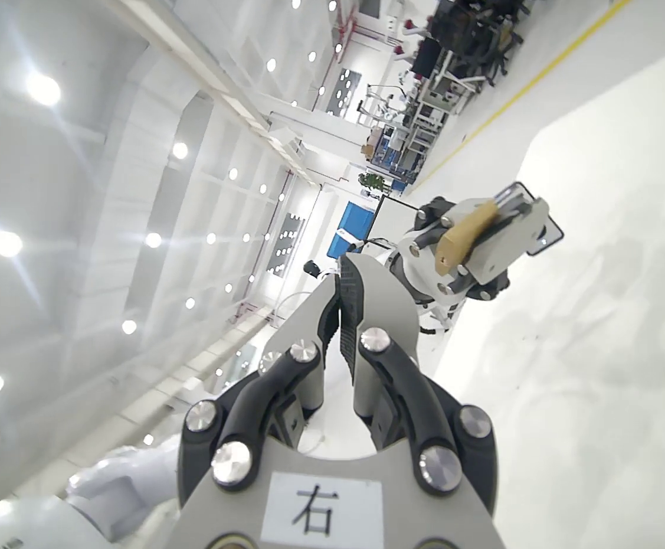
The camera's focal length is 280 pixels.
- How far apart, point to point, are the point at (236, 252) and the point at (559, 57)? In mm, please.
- 5981 mm
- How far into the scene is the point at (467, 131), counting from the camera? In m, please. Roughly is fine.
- 4.20 m
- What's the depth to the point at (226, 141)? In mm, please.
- 4940 mm
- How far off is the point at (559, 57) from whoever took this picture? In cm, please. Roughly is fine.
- 213 cm
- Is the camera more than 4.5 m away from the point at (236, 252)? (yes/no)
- yes
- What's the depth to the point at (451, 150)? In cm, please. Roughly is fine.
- 466 cm
